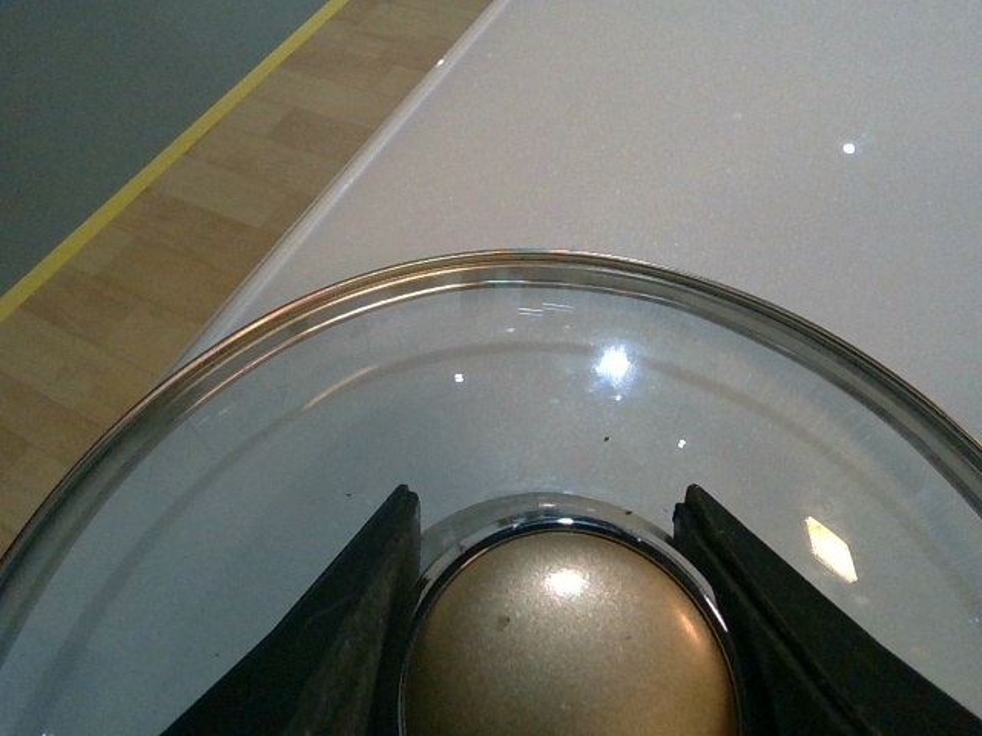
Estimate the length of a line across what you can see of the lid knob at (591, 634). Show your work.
True span: about 3.8 cm
Edge pixels: (418, 634), (715, 634)
Span in pixels = 715 - 418 = 297 px
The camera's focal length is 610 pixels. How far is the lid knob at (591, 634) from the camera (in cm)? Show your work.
Depth = focal length * true span / span in pixels = 610 * 3.8 / 297 = 7.8 cm
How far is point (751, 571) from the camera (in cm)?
7.5
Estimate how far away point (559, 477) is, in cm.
17.3
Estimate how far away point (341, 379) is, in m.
0.183
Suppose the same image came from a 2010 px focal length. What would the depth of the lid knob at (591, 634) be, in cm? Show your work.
Depth = focal length * true span / span in pixels = 2010 * 3.8 / 297 = 25.7 cm
